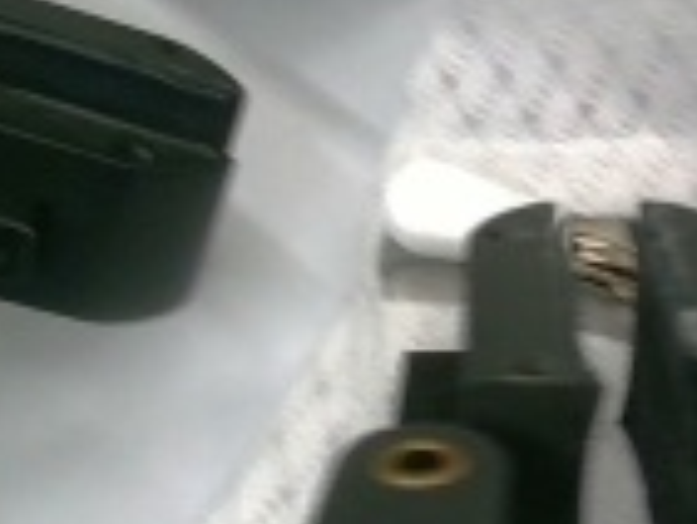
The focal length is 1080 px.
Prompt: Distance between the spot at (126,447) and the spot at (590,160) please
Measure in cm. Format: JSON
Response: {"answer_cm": 7.3}

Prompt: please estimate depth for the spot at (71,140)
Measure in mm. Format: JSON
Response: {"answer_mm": 119}

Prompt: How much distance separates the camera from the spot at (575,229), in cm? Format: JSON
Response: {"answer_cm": 10.7}

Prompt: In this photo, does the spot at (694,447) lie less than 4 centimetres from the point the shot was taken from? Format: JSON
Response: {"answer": false}

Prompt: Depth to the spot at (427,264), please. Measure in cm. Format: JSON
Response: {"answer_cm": 11.6}

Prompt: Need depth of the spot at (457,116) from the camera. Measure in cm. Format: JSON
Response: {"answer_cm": 11.9}

